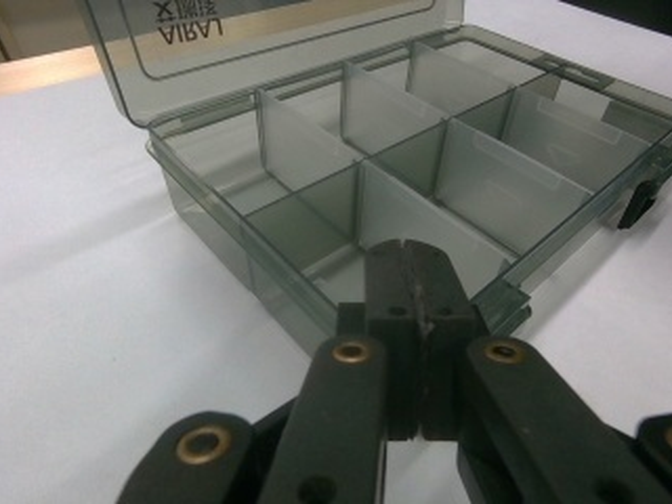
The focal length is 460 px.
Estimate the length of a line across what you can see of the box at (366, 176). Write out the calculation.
Real size ≈ 19.3 cm
Opposite edges: (166, 176), (666, 176)
Size in the image = 666 − 166 = 500 px
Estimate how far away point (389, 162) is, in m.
0.17
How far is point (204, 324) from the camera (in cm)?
15.5
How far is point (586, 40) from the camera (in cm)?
36.9
